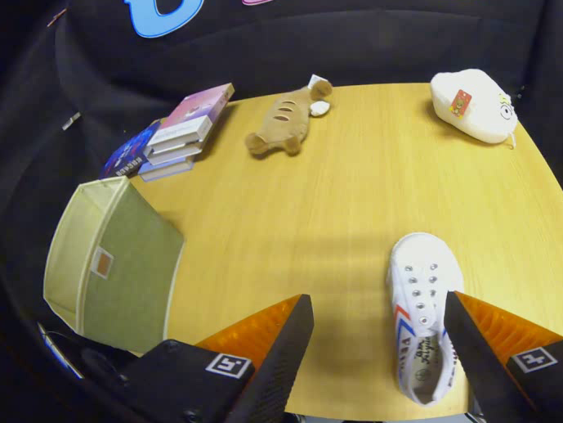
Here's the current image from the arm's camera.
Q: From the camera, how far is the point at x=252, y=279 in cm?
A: 37.8 centimeters
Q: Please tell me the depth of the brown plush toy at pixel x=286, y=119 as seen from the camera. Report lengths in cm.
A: 51.7 centimeters
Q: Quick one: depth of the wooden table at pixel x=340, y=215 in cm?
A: 39.5 centimeters
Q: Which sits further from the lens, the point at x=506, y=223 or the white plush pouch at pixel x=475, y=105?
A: the white plush pouch at pixel x=475, y=105
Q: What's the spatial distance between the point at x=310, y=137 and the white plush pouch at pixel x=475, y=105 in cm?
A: 33.4 centimeters
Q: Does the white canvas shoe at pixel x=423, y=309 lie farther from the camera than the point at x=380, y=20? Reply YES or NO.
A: NO
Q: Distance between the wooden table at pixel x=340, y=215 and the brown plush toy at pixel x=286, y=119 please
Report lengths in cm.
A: 26.4 centimeters
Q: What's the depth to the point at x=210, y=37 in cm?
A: 62.6 centimeters
